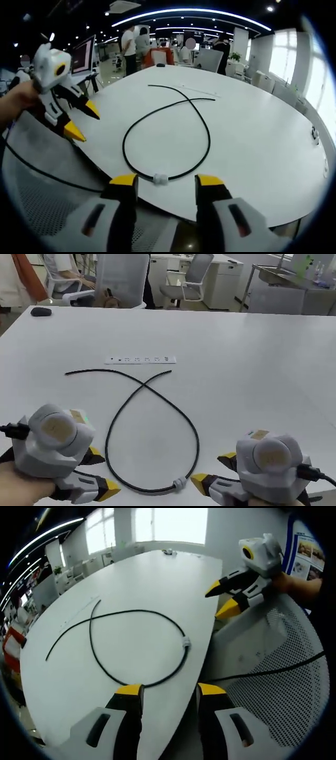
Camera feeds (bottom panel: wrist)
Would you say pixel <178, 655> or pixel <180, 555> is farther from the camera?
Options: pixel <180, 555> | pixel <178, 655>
pixel <180, 555>
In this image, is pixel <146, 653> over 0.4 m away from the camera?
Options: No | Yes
No
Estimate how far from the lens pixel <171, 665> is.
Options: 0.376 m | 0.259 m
0.259 m
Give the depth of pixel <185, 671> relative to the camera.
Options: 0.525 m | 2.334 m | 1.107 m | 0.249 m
0.249 m
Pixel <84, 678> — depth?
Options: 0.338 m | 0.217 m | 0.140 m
0.217 m
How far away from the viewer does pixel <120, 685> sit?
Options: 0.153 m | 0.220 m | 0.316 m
0.220 m
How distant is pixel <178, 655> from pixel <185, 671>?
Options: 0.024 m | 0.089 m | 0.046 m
0.046 m
